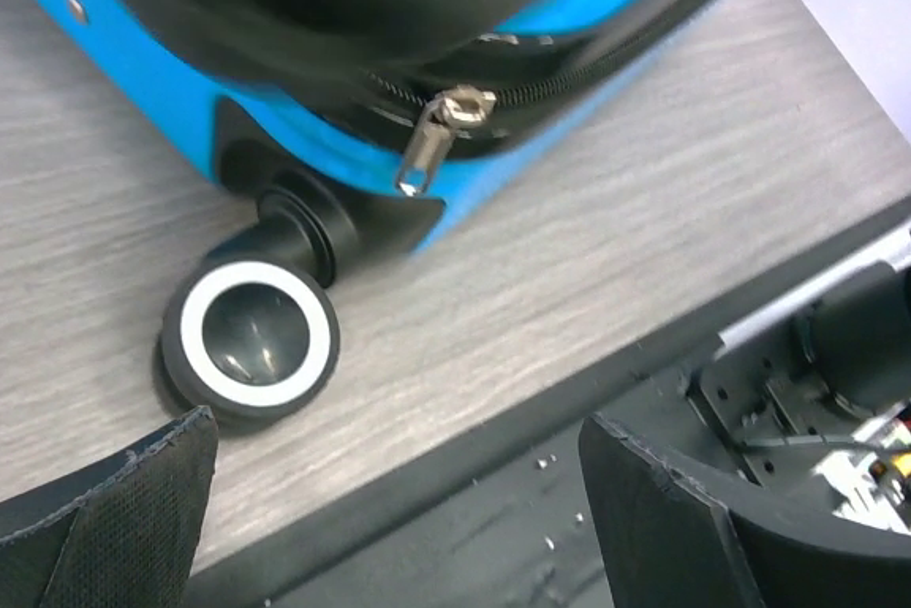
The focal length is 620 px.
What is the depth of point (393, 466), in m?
0.24
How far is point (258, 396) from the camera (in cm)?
18.5
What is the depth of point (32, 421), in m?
0.21
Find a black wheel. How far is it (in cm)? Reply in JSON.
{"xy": [250, 331], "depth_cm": 18.9}
